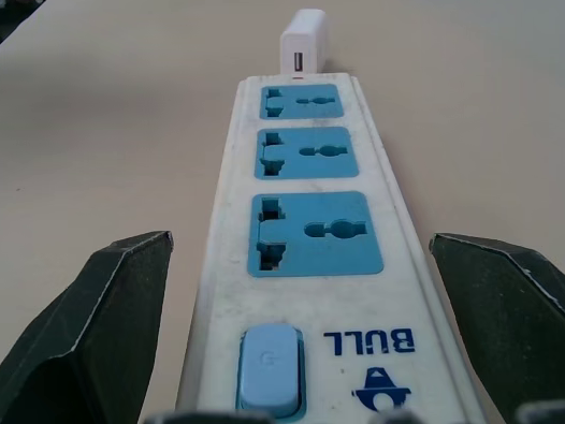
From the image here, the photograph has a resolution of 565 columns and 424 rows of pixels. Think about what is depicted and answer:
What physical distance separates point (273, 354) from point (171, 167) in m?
0.135

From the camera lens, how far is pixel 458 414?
0.074 m

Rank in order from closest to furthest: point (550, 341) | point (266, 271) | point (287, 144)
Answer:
1. point (550, 341)
2. point (266, 271)
3. point (287, 144)

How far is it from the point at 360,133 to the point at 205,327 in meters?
0.092

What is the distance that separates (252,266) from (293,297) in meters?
0.014

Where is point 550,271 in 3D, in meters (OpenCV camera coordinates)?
(0.045, 0.010, 0.072)

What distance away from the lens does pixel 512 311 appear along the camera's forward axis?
75 mm

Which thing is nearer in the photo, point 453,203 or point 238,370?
point 238,370

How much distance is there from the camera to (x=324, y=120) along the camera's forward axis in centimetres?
15.7

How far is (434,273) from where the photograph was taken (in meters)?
0.135

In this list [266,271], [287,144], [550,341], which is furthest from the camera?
[287,144]

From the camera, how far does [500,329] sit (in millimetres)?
79

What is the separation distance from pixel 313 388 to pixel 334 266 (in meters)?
0.030

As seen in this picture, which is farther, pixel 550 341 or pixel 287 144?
pixel 287 144

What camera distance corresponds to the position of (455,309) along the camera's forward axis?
0.320 ft

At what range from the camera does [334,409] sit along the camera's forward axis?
2.92 inches

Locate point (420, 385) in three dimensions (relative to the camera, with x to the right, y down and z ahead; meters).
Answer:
(0.025, 0.031, 0.077)

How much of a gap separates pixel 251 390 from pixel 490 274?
49 mm

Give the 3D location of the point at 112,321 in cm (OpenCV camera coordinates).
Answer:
(-2.7, 1.7, 6.6)

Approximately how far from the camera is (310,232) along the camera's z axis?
4.46 inches

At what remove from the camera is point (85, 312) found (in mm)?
61

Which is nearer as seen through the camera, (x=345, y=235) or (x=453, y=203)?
(x=345, y=235)
